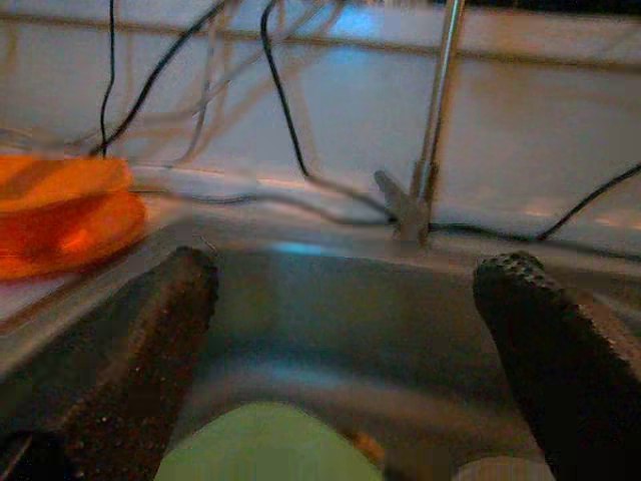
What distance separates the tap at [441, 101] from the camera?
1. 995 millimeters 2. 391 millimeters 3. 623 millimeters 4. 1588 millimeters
2.
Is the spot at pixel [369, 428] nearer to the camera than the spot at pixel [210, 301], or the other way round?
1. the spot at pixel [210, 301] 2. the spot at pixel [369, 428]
1.
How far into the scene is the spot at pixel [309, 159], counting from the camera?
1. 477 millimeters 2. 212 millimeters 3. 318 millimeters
1.
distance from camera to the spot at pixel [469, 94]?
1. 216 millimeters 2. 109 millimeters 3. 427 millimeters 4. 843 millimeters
3.
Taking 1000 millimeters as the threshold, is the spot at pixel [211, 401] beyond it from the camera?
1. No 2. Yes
1.
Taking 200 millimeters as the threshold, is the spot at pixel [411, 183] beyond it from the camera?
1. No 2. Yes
2.
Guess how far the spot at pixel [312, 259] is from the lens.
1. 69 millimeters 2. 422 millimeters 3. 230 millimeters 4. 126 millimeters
2.
